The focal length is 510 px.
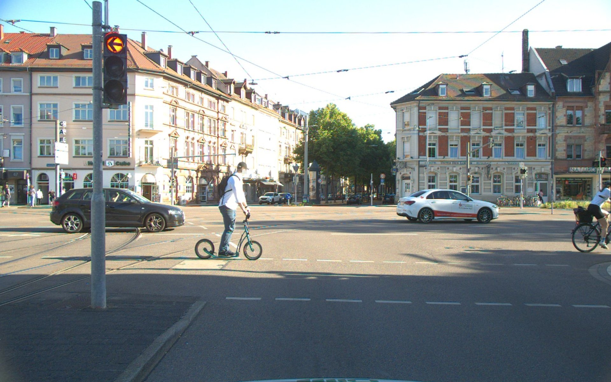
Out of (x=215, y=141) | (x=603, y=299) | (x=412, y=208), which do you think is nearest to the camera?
(x=603, y=299)

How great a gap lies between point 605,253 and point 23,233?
55.3 feet

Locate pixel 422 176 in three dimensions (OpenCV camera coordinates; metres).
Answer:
(12.56, -1.17, 57.86)

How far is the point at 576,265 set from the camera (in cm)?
1067

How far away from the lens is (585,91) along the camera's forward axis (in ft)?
192

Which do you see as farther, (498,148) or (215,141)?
(215,141)

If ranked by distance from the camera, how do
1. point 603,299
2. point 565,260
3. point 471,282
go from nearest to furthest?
point 603,299
point 471,282
point 565,260

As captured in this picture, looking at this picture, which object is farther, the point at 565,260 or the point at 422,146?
the point at 422,146

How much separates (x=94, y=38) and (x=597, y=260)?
1102 centimetres

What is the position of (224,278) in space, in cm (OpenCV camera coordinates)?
(-139, 139, 834)

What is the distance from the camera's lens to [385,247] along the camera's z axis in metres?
13.1

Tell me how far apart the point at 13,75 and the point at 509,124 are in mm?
55637

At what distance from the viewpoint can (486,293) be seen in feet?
25.1

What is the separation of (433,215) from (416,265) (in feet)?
41.1

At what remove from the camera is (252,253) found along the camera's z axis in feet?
33.9

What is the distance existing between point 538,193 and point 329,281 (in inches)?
2159

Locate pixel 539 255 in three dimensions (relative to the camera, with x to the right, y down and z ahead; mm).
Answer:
(5401, 1518, 12129)

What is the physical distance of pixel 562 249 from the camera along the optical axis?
13.4m

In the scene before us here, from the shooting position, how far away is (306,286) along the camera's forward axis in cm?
779

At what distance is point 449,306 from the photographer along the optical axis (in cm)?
683

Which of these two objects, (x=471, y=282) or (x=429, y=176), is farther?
(x=429, y=176)

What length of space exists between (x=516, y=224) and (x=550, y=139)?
136 feet

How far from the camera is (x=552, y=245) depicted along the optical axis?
1418 centimetres
